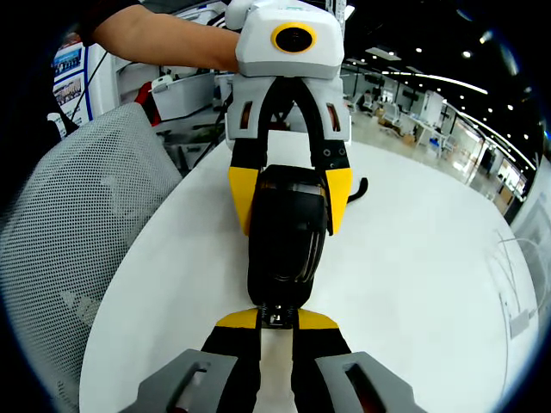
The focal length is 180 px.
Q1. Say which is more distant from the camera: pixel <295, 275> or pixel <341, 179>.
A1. pixel <341, 179>

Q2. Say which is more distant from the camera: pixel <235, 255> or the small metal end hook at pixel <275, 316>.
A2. pixel <235, 255>

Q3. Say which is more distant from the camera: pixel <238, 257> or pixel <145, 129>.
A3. pixel <145, 129>

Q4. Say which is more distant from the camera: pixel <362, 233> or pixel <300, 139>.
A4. pixel <300, 139>

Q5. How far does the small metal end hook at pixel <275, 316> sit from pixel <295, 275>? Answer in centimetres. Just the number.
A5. 3.4

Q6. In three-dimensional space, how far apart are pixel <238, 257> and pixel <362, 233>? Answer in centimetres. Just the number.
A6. 13.8

